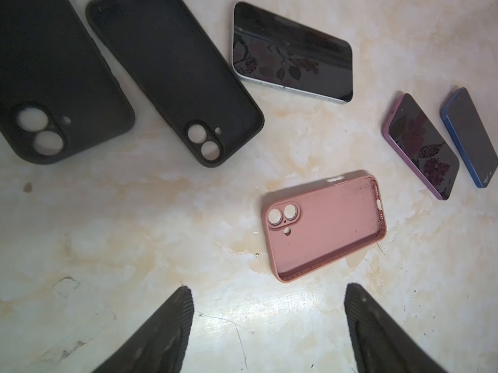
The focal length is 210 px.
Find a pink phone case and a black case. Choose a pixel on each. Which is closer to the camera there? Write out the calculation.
Pink phone case: pixel (338, 223), depth: about 23.7 cm
Black case: pixel (151, 33), depth: about 17.7 cm
Comparison: 17.7 < 23.7
Closer to the camera: black case
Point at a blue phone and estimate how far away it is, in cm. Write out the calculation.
Location: (460, 115)
Edge pixels: (450, 96), (489, 180)
Size in pixels = sqrt((489 - 450)^2 + (180 - 96)^2) = 93 px
Physical size: about 15.0 cm
Distance = focal length * physical size / size in pixels = 210 * 15.0 / 93 = 33.9 cm
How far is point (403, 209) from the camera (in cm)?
27.9
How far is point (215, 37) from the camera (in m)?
0.20
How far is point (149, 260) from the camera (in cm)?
16.9
